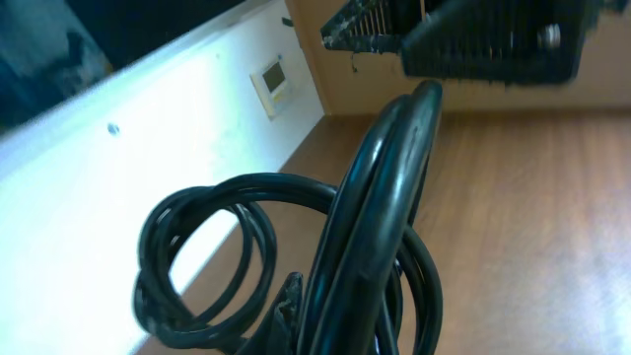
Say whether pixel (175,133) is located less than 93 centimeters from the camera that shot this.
Yes
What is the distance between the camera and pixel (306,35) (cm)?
Pixel (306,35) sits about 92 centimeters away.
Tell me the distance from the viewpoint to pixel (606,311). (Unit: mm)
About 399 millimeters from the camera.
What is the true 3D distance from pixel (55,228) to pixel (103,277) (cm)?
11 centimeters
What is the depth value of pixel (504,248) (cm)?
I'd estimate 51 centimeters.
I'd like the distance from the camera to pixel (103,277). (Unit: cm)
The camera is 53 centimeters from pixel (103,277).
